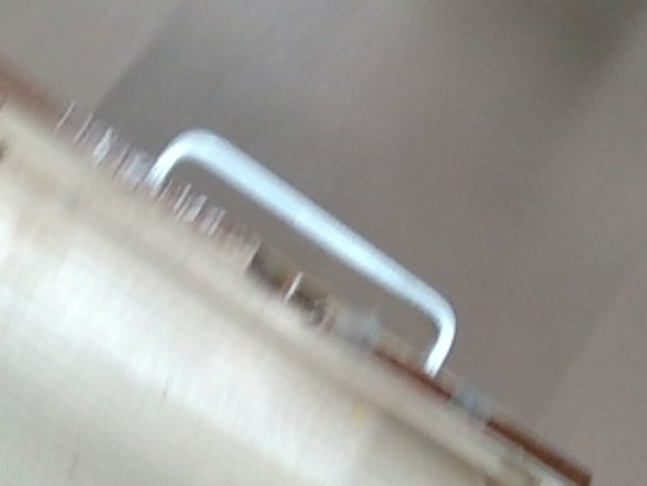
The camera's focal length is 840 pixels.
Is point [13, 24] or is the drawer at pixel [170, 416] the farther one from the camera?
point [13, 24]
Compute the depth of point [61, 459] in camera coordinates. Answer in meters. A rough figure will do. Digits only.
0.39
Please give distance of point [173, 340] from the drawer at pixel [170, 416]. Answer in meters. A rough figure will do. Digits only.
0.04
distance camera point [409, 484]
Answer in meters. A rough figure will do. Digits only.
0.42
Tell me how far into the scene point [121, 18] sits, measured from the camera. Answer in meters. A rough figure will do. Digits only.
0.54
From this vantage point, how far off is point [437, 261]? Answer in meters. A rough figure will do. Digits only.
0.56
